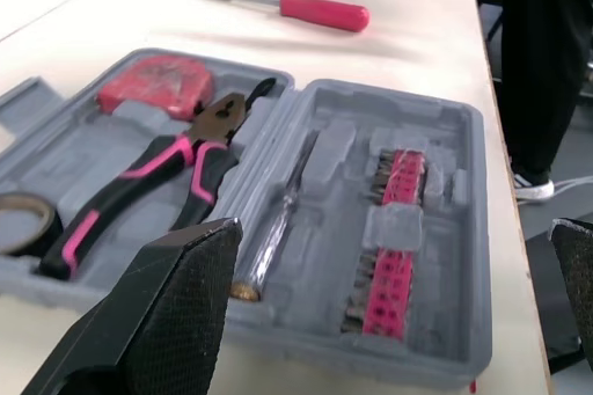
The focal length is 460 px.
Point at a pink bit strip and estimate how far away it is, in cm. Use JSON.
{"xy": [388, 297], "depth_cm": 19.4}
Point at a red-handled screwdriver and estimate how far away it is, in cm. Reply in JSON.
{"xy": [320, 9], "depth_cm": 42.4}
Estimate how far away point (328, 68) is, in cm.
36.3
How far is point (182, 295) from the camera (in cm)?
7.0
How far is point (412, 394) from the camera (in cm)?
17.8
